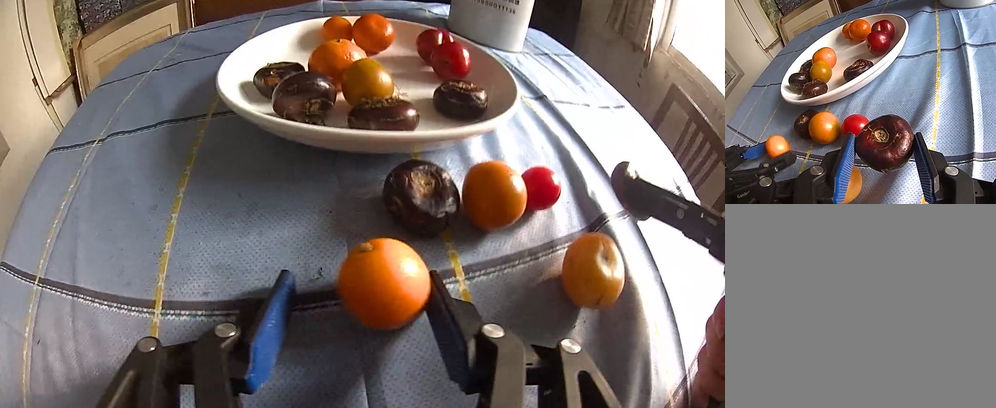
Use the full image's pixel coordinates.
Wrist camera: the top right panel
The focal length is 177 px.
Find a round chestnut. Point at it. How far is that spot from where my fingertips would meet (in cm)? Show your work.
Where the fingertips would meet: at (886, 141), depth ≈ 12.9 cm
Round chestnut: at (884, 146), depth ≈ 11.1 cm
Ahead = object depth − fingertip depth = 11.1 − 12.9 = -1.8 cm
Right of the fingertips ≈ -0.1 cm
Down from the fingertips ≈ -0.2 cm
Distance = √(ahead² + right² + down²) = √((-1.8)² + (-0.1)² + (-0.2)²) = 1.8 cm
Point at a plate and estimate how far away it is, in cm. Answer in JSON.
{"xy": [898, 46], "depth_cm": 22.7}
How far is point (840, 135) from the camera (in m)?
0.204
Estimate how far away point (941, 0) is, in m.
0.373
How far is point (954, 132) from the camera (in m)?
0.155
